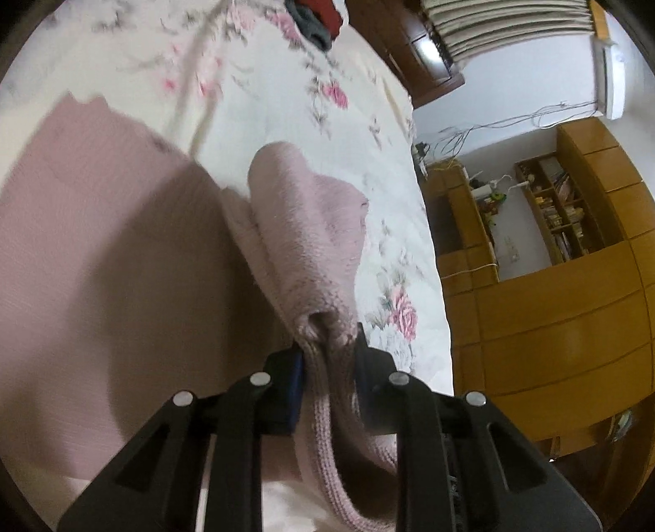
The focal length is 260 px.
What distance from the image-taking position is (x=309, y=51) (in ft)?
1.619

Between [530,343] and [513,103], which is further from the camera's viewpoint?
[513,103]

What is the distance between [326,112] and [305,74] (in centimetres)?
11.3

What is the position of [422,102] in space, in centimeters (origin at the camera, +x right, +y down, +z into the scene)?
(63.1, -109.8, 136.8)

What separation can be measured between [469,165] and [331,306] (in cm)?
245.6

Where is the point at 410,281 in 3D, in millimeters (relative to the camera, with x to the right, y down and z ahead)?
(178, 34, 531)

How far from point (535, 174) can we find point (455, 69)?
1.419 metres

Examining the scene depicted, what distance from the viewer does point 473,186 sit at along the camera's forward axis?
1.931 meters

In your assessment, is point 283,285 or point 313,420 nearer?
point 313,420

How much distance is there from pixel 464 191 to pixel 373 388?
2173mm

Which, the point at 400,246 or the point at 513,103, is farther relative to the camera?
the point at 513,103

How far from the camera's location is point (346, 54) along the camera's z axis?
2.461 feet

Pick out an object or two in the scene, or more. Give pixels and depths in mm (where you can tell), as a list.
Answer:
- ribbed cuff (327, 411)
- flowered bedsheet (285, 105): 376 mm
- pink knit sweater (99, 254)

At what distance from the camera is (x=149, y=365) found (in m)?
0.130

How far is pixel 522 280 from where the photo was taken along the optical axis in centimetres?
132.7

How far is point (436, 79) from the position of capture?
123.1 centimetres

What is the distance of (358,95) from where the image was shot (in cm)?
68.5

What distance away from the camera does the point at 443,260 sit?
1.757 m
